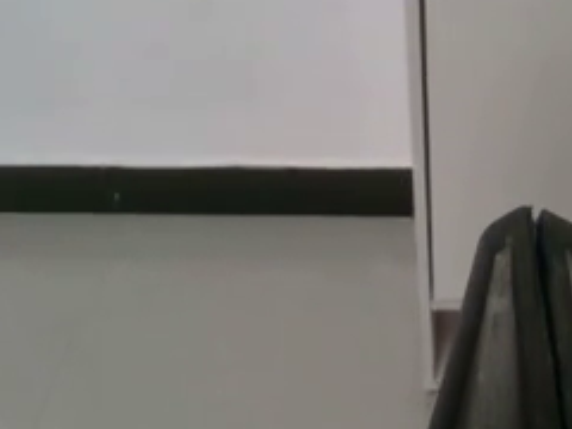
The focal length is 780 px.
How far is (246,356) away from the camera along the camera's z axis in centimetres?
88.7

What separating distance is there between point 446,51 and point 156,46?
0.464 meters

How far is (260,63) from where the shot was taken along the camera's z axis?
897 mm

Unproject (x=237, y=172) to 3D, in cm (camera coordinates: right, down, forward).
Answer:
(-5.5, -5.0, 99.6)

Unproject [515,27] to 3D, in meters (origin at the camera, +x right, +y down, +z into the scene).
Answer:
(0.148, -0.123, 0.501)

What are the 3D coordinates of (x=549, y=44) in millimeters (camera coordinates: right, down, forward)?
(173, -115, 505)

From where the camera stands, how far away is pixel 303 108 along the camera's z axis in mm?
926

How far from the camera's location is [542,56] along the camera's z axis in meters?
0.511

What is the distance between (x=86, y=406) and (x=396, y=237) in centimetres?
39.2

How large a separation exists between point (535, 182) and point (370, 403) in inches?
13.42

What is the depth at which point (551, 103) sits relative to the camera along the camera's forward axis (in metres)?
0.534

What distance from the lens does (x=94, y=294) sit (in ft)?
3.240

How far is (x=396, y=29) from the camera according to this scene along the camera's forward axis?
812 millimetres

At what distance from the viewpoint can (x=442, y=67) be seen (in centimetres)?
52.7

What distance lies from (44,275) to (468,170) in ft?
2.016

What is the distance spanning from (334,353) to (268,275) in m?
0.143

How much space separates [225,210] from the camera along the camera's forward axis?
40.84 inches

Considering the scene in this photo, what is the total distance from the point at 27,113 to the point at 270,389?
43.3 centimetres
